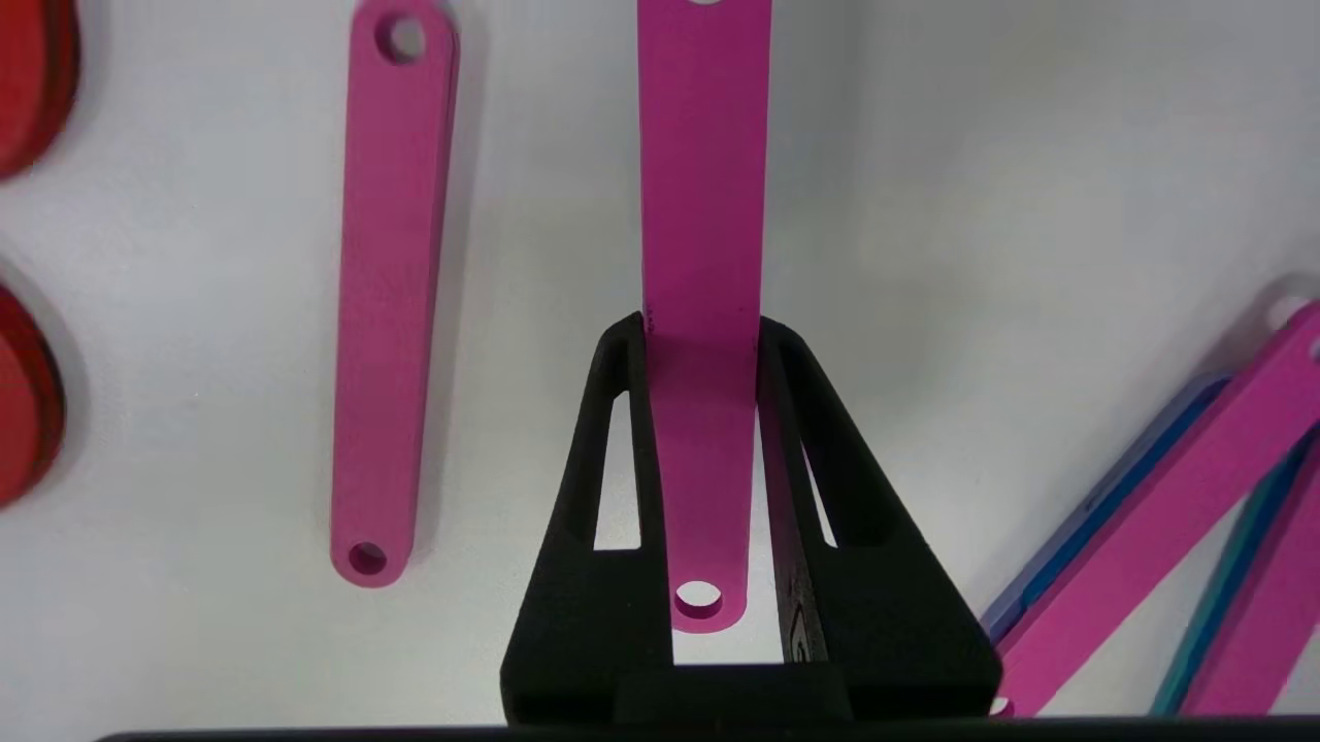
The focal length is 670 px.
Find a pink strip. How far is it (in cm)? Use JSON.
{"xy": [703, 42], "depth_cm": 9.9}
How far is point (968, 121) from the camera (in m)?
0.135
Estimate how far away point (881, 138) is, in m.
0.136
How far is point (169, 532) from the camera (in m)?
0.160
